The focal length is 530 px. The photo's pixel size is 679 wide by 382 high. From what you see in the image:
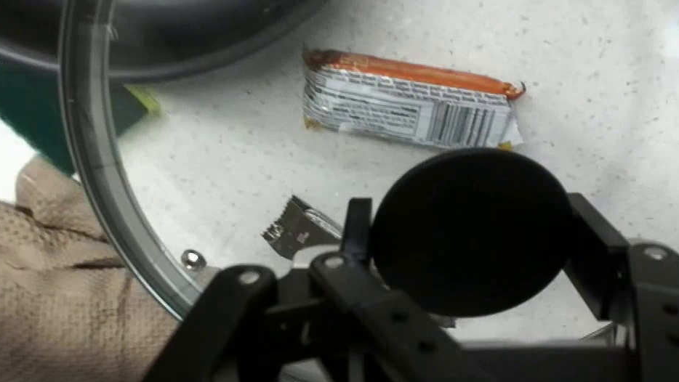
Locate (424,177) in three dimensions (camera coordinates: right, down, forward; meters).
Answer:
(0.024, -0.004, 0.145)

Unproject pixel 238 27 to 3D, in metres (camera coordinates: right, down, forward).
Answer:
(-0.046, -0.075, 0.242)

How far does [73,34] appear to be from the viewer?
19.0cm

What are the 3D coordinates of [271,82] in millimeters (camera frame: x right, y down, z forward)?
(-38, -61, 297)

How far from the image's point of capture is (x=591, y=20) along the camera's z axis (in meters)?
0.263

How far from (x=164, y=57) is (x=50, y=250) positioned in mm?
160

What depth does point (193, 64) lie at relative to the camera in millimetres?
235

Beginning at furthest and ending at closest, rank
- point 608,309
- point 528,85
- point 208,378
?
point 528,85 > point 608,309 > point 208,378

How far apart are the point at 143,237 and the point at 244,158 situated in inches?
4.00

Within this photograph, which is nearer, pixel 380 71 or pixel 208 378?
pixel 208 378

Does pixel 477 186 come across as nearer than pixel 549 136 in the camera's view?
Yes

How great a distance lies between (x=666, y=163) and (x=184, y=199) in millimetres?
291

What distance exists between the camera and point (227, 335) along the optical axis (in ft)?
0.325

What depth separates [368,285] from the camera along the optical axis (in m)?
0.110

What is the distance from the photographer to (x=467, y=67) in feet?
0.925

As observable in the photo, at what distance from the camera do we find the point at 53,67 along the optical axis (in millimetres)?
240

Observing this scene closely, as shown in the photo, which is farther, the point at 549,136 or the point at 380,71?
the point at 549,136

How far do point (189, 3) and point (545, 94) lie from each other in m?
0.192

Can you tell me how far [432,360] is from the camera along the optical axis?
8.2cm

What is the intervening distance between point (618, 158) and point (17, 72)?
0.336 m

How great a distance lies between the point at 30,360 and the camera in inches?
13.97

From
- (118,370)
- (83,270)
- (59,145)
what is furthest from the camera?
(118,370)
